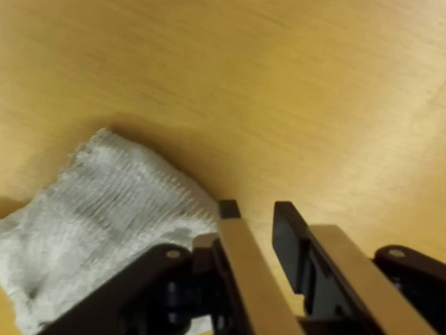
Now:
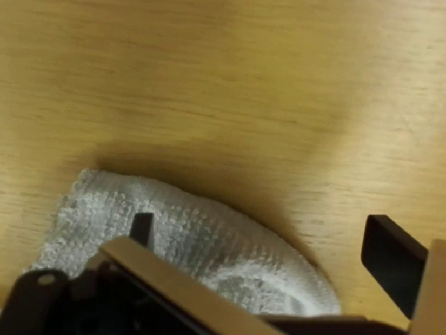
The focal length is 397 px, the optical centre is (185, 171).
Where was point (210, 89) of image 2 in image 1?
[209, 96]
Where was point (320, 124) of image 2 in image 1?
[278, 142]
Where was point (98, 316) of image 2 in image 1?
on the gripper
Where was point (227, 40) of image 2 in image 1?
[229, 66]
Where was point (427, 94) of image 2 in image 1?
[354, 142]
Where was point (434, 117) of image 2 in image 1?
[355, 159]
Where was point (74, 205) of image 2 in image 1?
[89, 152]
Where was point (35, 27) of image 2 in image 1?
[95, 16]
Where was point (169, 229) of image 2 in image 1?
[152, 186]
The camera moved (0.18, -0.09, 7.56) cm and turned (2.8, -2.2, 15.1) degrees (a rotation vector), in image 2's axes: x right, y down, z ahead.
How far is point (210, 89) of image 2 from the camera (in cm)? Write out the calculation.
Same point in image 1: (209, 96)
Lens distortion: small
Corrected for the turn = (209, 96) rotated by (-2.8, 2.2, -15.1) degrees = (206, 110)
Shift in y = 110 - 89 = 21 px
Pixels from centre = 110 - 171 = -61 px
Depth = (focal length * move down - pixels from centre * move ahead) / shift = (397 * (-0.09) - (-61) * 7.56) / 21 = (-35.73 - (-461.16)) / 21 = 425.43 / 21 = 20.3 cm
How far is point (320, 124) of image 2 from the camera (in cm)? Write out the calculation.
Same point in image 1: (278, 142)
Lens distortion: small
Corrected for the turn = (278, 142) rotated by (-2.8, 2.2, -15.1) degrees = (285, 136)
Shift in x = 285 - 320 = -35 px
Pixels from centre = 285 - 185 = 100 px
Depth = (focal length * move right - pixels from centre * move ahead) / shift = (397 * 0.18 - 100 * 7.56) / (-35) = (71.46 - 756) / (-35) = -684.54 / (-35) = 19.6 cm
